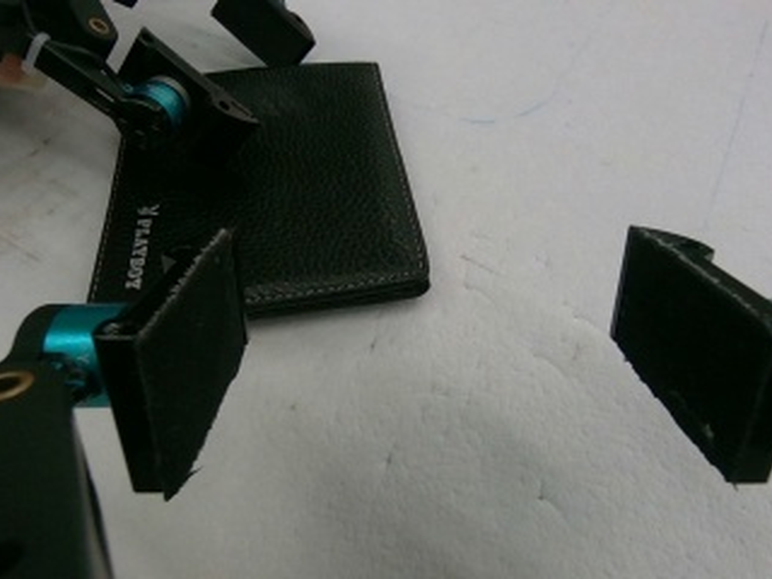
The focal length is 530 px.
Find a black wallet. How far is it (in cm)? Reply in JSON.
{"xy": [312, 199], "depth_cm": 16.5}
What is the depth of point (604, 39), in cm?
23.8
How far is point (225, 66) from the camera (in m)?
0.23
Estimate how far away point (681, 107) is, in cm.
20.7
